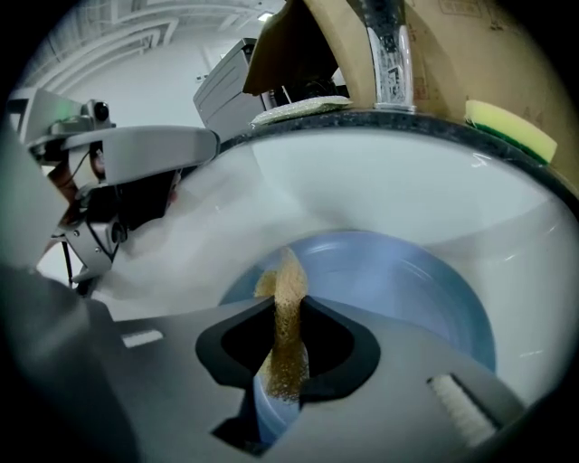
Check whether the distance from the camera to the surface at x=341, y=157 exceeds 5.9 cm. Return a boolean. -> true
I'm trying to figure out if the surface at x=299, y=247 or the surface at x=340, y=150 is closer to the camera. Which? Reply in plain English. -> Measured from the camera, the closer of the surface at x=299, y=247 and the surface at x=340, y=150 is the surface at x=340, y=150.
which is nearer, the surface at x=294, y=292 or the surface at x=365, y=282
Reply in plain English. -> Between the surface at x=294, y=292 and the surface at x=365, y=282, the one that comes first in depth is the surface at x=294, y=292.
